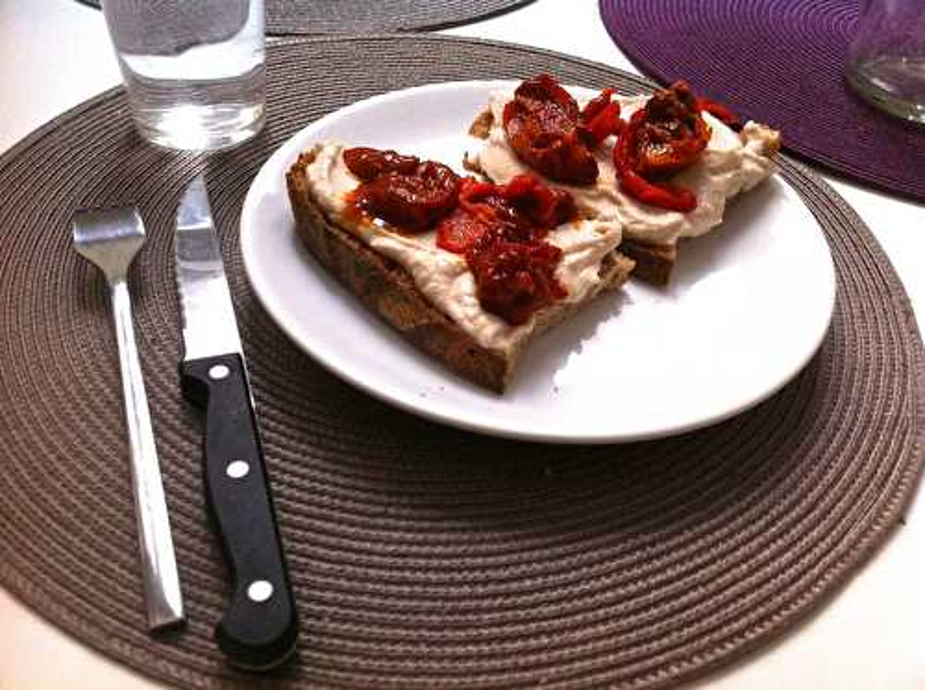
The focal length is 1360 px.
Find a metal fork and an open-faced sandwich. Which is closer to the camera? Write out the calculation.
Metal fork: at (148, 491), depth ≈ 43.2 cm
Open-faced sandwich: at (454, 250), depth ≈ 50.1 cm
Comparison: 43.2 < 50.1
Answer: metal fork
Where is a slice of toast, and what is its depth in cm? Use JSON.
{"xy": [409, 300], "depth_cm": 49.0}
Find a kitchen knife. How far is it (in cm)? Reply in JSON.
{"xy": [232, 448], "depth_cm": 43.3}
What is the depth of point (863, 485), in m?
0.461
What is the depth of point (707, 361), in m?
0.496
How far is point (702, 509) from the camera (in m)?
0.451
